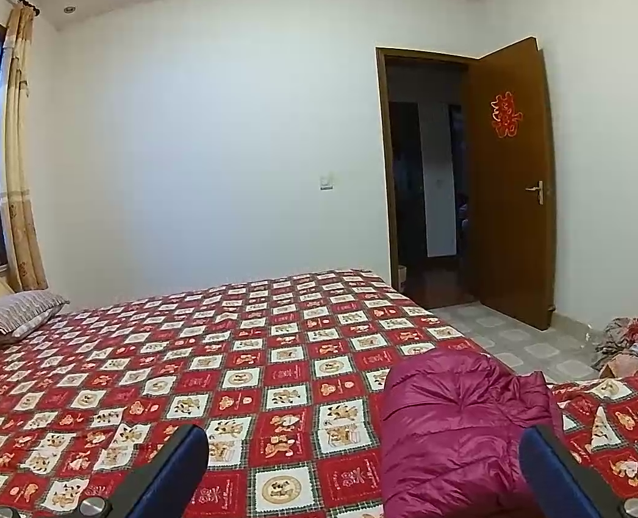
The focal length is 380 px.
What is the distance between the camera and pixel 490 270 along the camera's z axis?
2842 mm

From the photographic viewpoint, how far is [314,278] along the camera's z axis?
5.398 ft

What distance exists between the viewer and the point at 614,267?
5.402 ft

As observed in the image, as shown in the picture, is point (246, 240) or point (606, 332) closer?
point (606, 332)

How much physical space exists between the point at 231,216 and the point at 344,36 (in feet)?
5.028

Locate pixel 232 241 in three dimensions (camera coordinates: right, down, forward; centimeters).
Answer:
(-58.3, -12.9, 249.1)

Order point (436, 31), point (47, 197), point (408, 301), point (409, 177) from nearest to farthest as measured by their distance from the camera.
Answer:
1. point (408, 301)
2. point (47, 197)
3. point (436, 31)
4. point (409, 177)

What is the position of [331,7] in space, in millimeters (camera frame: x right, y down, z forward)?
(33, -1895, 2363)

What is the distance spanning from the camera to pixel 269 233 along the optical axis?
2.542 meters

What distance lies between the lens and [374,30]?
8.014 feet

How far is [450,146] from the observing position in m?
3.745

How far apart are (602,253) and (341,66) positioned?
2.107m

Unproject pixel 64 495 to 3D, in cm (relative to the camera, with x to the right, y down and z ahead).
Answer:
(-40.3, 33.0, 39.0)

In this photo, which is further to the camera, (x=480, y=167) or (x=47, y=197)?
(x=480, y=167)

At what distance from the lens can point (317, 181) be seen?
256.4 centimetres

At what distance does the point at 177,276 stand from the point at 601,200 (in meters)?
2.681

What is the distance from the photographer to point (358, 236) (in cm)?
267.6

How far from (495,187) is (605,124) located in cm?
111.8

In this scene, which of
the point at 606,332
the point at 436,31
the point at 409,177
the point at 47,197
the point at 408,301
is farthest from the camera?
the point at 409,177

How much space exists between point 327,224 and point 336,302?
4.768 ft

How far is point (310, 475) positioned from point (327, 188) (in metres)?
2.283

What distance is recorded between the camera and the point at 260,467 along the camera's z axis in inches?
18.19

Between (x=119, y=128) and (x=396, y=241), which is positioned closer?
(x=119, y=128)
